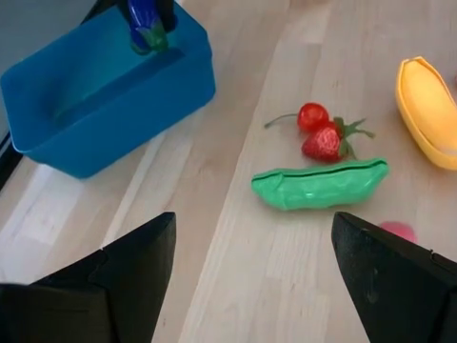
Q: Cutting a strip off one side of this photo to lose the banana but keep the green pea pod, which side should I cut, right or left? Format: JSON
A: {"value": "right"}
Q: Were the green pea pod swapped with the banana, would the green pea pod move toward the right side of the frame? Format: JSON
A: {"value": "yes"}
